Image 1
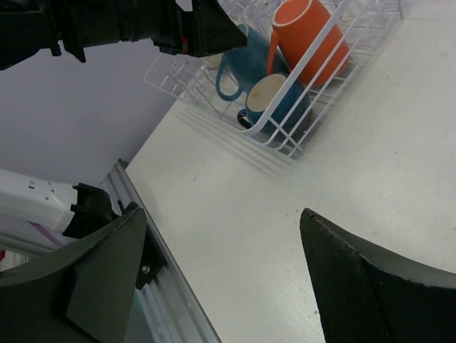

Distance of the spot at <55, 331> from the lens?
about 7.0 cm
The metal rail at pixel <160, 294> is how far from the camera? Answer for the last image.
about 48.3 cm
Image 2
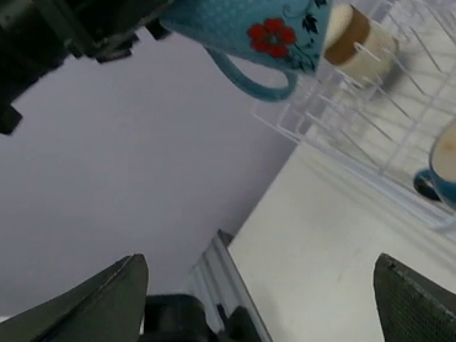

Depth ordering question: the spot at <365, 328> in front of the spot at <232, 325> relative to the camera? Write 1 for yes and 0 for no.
1
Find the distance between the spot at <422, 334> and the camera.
about 10.3 cm
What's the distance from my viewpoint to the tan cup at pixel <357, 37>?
about 55.9 cm
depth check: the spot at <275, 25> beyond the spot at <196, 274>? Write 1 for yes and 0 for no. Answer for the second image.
0
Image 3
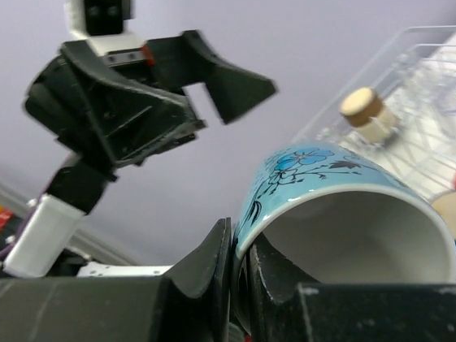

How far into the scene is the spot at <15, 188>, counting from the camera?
about 72.7 cm
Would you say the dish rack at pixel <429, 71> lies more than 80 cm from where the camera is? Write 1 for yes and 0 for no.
0
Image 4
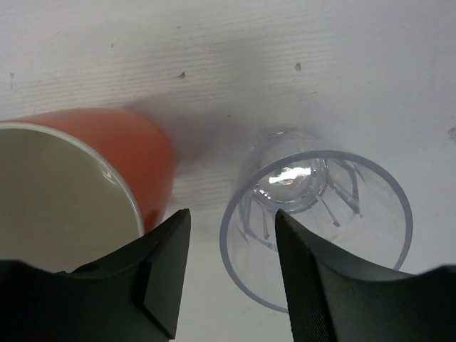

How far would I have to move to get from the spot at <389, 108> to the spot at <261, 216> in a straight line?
about 11.7 cm
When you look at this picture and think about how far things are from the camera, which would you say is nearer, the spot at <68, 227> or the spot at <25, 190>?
the spot at <25, 190>
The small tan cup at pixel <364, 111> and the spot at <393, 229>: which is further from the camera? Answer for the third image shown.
the small tan cup at pixel <364, 111>
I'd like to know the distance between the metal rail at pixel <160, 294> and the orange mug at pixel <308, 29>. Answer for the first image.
about 42.6 cm
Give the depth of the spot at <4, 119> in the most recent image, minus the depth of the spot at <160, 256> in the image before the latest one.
-66.6 cm
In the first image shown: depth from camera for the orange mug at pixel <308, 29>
about 38.7 cm
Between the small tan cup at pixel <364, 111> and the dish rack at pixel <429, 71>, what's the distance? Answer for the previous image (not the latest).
about 20.6 cm
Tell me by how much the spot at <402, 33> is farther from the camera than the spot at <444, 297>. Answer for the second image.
about 53.2 cm
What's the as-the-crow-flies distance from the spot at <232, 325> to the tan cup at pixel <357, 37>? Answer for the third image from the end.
about 38.3 cm
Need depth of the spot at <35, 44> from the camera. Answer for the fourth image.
about 17.5 cm
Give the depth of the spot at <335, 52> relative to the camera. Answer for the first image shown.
about 40.9 cm
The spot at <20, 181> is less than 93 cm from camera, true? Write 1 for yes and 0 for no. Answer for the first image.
1
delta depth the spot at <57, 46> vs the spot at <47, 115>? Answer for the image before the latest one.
about 27.8 cm
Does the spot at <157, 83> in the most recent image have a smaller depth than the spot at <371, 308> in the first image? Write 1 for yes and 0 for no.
0
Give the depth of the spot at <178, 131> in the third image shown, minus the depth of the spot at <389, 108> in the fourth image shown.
3.7 cm
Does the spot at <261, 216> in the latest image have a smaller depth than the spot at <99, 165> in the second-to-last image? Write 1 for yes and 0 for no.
1
